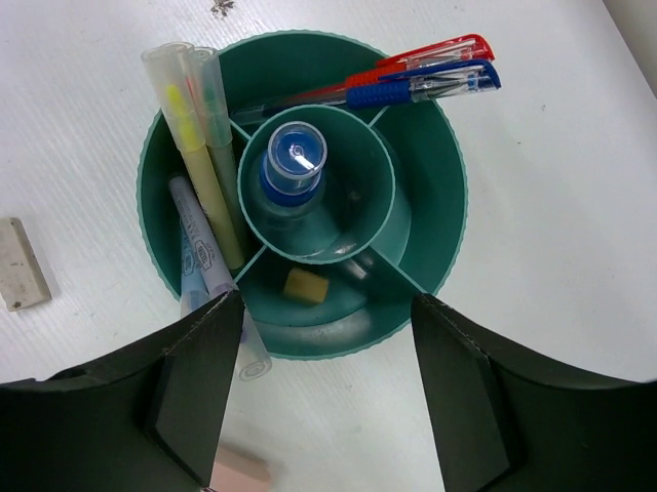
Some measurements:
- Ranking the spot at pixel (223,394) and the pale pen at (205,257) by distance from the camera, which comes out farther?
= pale pen at (205,257)
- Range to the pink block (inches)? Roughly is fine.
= 10
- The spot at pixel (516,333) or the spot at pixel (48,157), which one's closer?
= spot at pixel (48,157)
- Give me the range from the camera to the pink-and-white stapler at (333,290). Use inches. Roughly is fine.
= Not in this picture.
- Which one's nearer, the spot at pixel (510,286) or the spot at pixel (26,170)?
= spot at pixel (26,170)
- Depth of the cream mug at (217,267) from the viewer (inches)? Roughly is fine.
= Cream mug not visible.
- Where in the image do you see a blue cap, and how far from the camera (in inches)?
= (294,163), 5 inches
